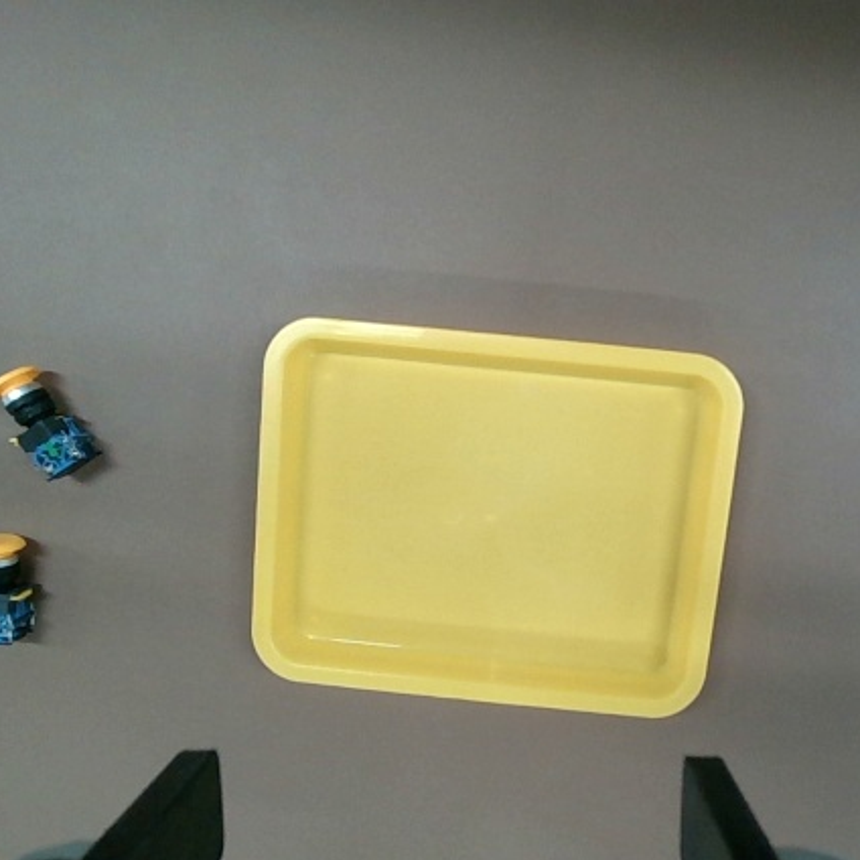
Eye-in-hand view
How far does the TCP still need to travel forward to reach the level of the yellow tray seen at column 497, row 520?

0.423 meters

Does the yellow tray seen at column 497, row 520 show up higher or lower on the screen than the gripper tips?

higher

